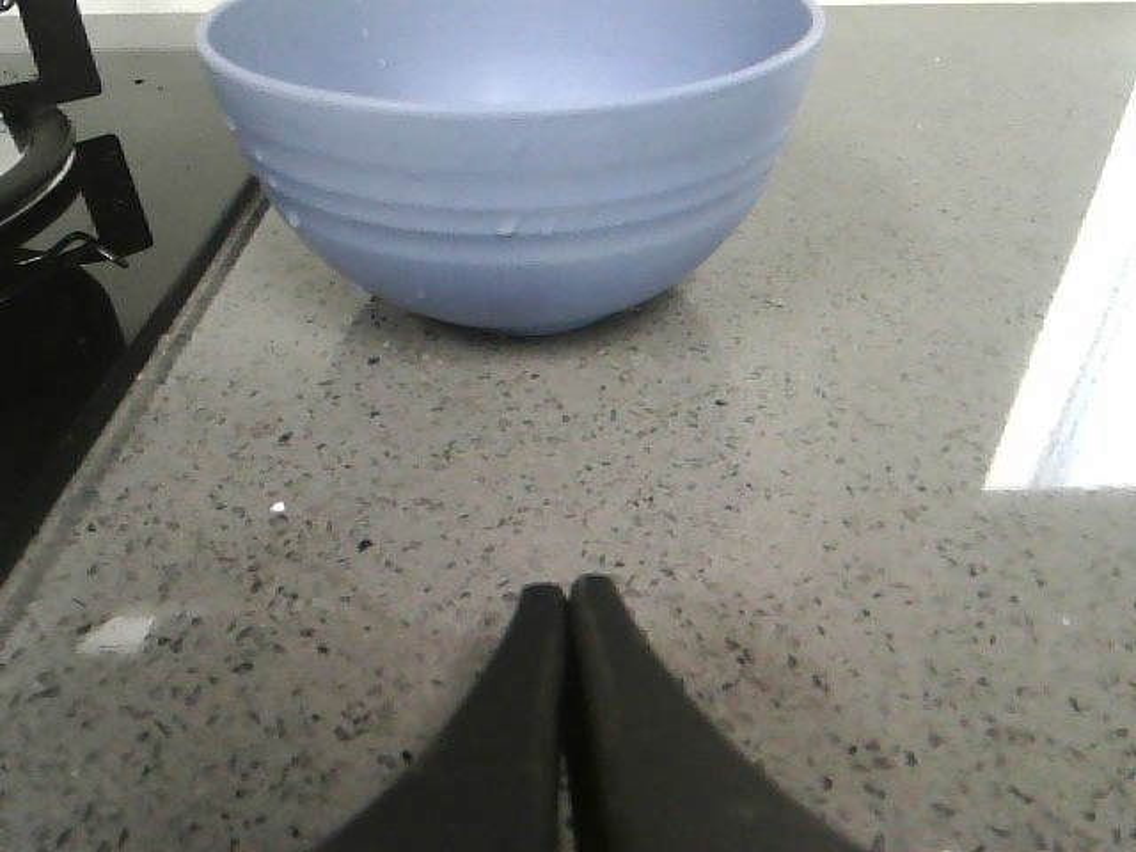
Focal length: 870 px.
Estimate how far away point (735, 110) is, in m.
0.172
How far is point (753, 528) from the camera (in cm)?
17.9
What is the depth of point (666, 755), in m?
0.074
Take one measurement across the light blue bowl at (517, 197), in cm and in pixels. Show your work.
Physical size ≈ 11.6 cm
Edges: (256, 167), (773, 167)
Apparent size = 773 − 256 = 517 px
